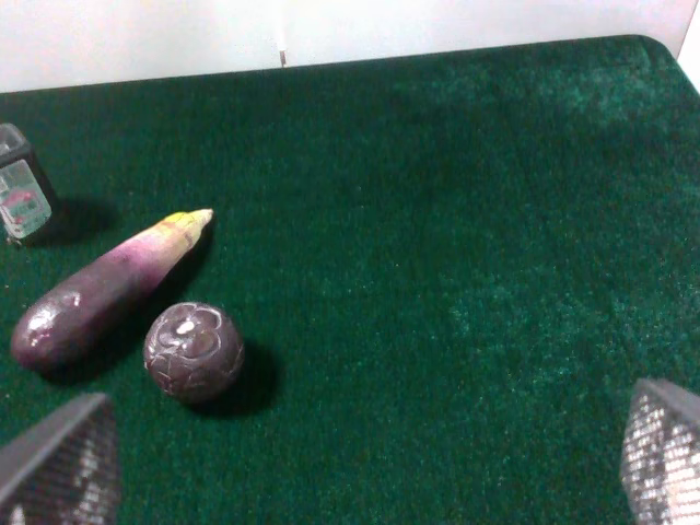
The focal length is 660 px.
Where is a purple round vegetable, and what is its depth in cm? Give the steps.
Position in the image: (193, 349)
Endpoints: (164, 311), (221, 391)
Apparent span = sqrt((221 - 164)^2 + (391 - 311)^2) = 98 px
Real span ≈ 5.9 cm
Distance = focal length * real span / apparent span = 660 * 5.9 / 98 = 39.7 cm
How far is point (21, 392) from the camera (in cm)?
42.7
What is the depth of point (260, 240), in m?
0.501
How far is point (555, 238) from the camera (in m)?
0.485
